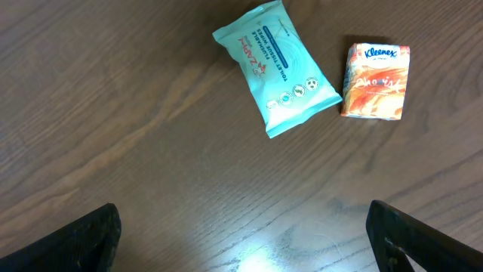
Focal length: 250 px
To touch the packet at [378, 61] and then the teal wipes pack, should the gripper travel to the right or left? left
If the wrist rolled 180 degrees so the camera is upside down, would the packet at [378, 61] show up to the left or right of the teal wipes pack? left
